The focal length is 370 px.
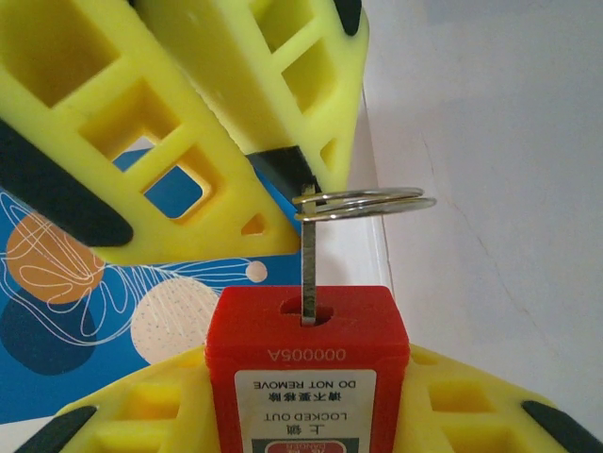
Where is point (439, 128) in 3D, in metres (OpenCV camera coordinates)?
(0.121, -0.085, 0.324)

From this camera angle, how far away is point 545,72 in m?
0.18

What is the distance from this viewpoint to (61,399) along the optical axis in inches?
24.51

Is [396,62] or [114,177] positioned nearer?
[114,177]

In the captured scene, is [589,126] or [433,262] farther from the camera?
[433,262]

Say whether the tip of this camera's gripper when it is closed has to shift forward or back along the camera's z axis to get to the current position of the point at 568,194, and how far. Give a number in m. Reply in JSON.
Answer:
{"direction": "forward", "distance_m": 0.090}

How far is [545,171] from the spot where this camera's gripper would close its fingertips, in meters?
0.18

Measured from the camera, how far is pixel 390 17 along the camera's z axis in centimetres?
40.3

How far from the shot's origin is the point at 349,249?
2.011 ft

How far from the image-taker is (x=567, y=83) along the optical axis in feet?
0.57

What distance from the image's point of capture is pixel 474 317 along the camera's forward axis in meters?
0.31

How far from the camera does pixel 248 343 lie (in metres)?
0.07

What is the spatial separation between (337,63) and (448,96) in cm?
26.7

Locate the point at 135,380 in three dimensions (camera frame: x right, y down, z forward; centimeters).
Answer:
(-3.3, 3.0, 7.2)

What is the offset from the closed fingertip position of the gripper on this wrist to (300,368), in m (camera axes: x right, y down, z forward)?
(-0.002, -0.009, -0.026)

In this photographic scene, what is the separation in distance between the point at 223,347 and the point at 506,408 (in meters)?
0.05

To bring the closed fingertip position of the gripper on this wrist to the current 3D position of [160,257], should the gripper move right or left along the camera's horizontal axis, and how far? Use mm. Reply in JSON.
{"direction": "left", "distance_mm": 23}

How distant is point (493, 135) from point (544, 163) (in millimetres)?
52

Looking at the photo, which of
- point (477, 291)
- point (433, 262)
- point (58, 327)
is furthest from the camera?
point (58, 327)

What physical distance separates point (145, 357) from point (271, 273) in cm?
25.8

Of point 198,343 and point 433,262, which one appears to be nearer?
point 433,262

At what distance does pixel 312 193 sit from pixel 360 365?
0.111 ft

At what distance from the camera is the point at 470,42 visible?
0.25m

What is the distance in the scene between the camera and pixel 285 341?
0.221 feet

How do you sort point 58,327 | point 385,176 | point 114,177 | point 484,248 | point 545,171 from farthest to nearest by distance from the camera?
point 58,327, point 385,176, point 484,248, point 545,171, point 114,177

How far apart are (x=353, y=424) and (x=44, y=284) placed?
0.70 metres

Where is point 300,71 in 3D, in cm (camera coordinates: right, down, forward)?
(0.0, -2.9, 6.9)
